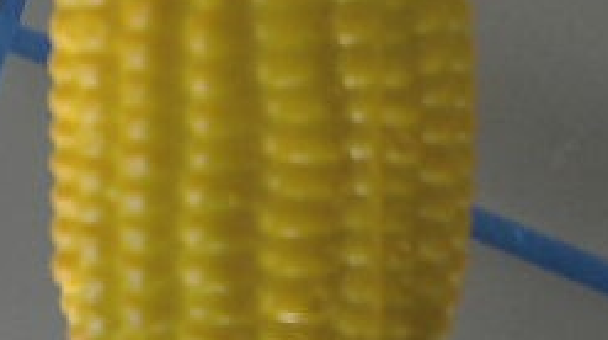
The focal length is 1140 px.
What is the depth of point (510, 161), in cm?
35.5
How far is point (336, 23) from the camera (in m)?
0.131
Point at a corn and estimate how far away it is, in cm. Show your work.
Pixel: (262, 35)
Edge pixels: (52, 198), (468, 198)
Apparent size = 468 - 52 = 416 px
Actual size ≈ 5.0 cm
Depth = focal length × actual size / apparent size = 1140 × 5.0 / 416 = 13.7 cm
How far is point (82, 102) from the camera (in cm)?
13.8
